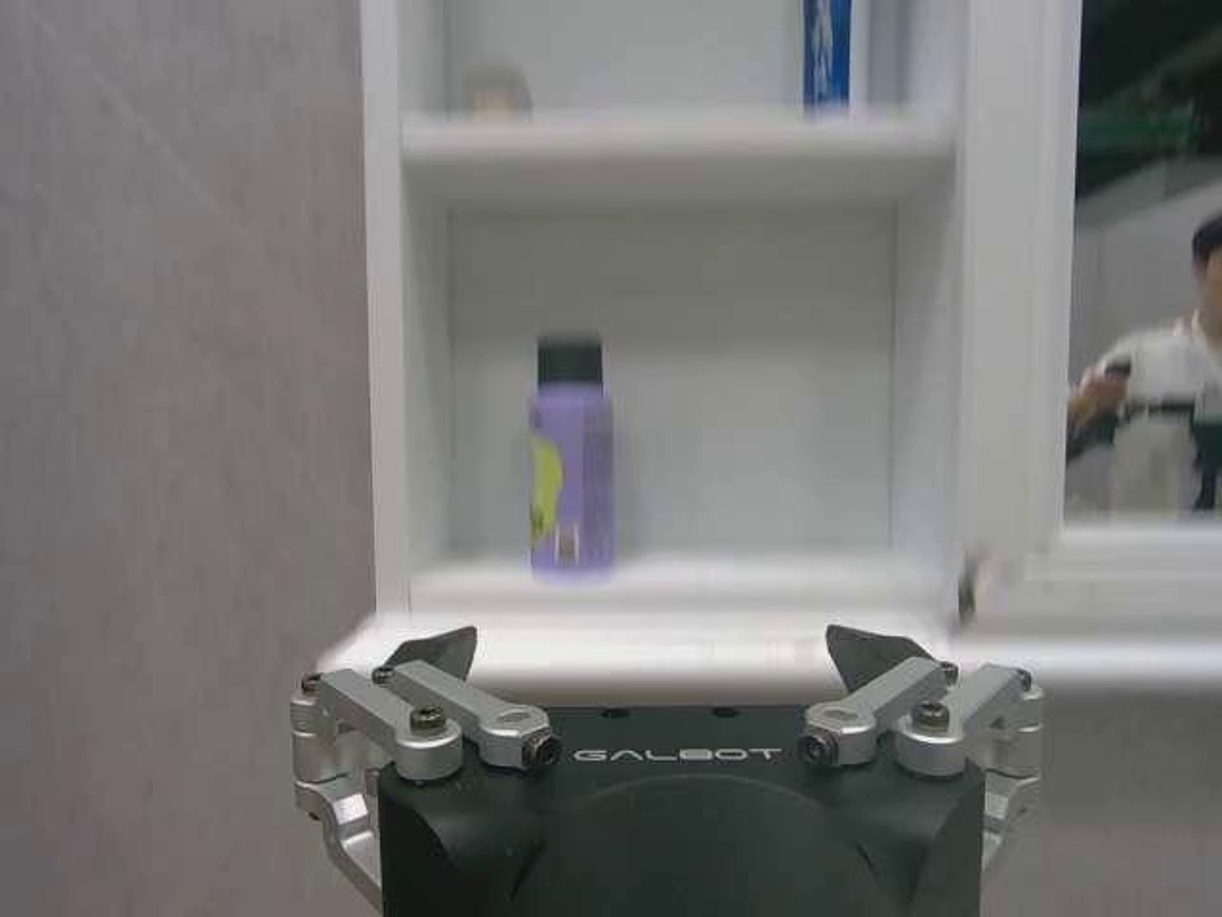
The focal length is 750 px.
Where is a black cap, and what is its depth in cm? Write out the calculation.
Pixel: (569, 358)
Edge pixels: (538, 360), (599, 358)
Size in pixels = sqrt((599 - 538)^2 + (360 - 358)^2) = 61 px
True size: about 3.2 cm
Distance from the camera = focal length * true size / size in pixels = 750 * 3.2 / 61 = 39.3 cm
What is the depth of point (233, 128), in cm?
45.3
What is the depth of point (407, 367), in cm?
37.6
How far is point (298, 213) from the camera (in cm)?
45.3
